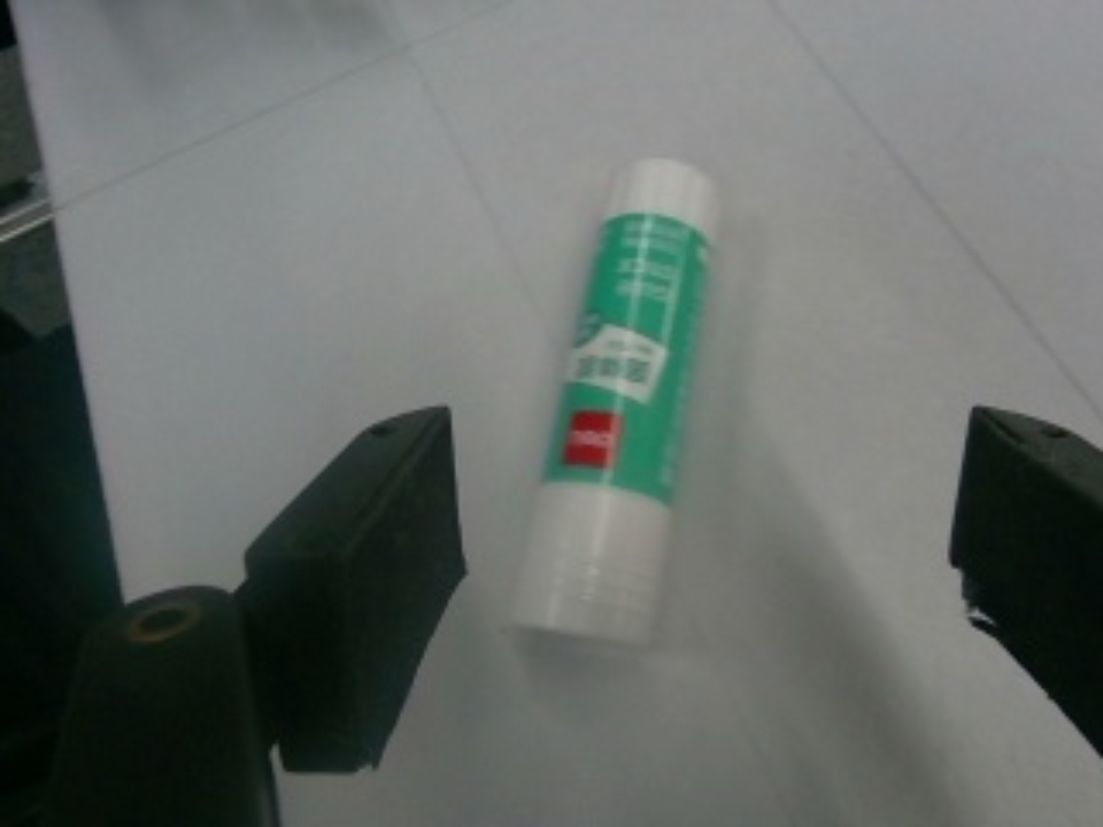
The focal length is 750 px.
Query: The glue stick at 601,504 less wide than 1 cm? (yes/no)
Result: no
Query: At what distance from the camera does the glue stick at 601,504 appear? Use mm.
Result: Estimated at 127 mm.
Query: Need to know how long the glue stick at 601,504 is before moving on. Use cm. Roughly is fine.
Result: Best guess, 9 cm.
